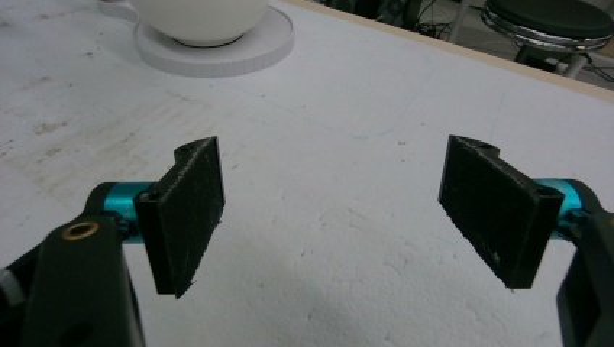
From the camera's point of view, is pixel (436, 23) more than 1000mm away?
Yes.
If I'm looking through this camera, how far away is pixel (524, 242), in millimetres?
Looks like 75mm.
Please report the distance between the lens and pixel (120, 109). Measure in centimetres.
25.4cm.
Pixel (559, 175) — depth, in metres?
Roughly 0.228m from the viewpoint.
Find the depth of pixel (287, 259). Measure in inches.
It's 6.8in away.
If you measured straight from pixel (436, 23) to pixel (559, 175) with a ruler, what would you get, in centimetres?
Around 193.9cm.
